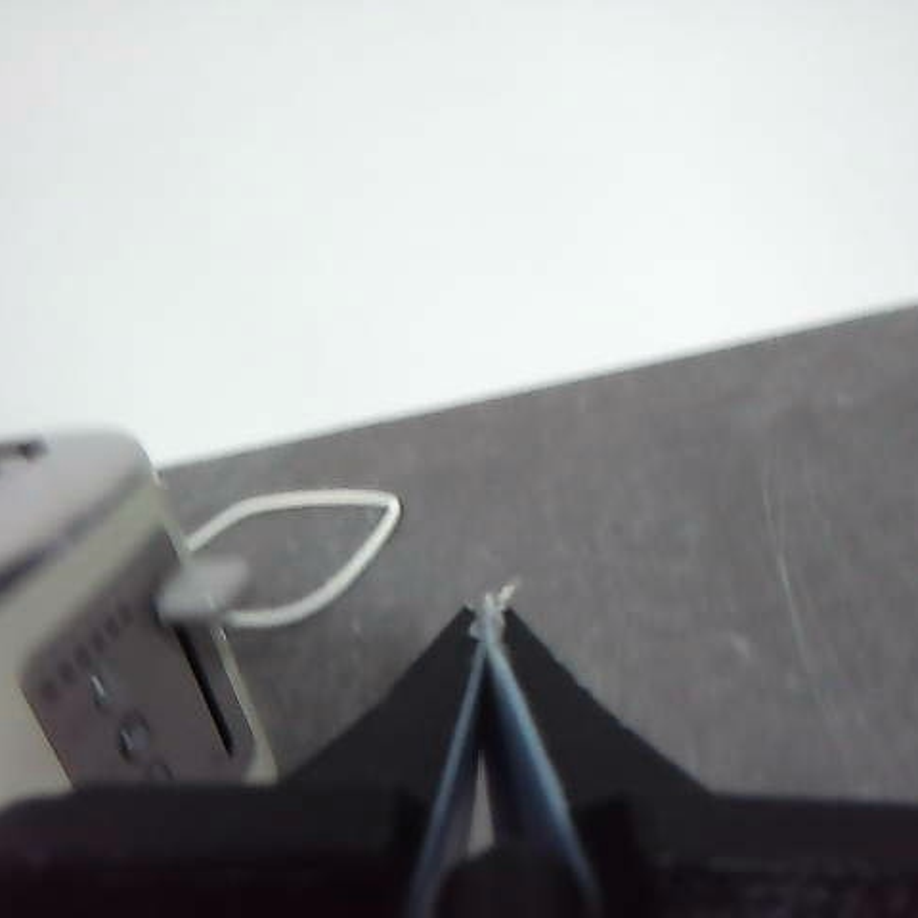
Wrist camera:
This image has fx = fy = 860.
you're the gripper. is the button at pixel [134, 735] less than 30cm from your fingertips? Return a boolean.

True

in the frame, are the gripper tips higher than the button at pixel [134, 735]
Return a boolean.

True

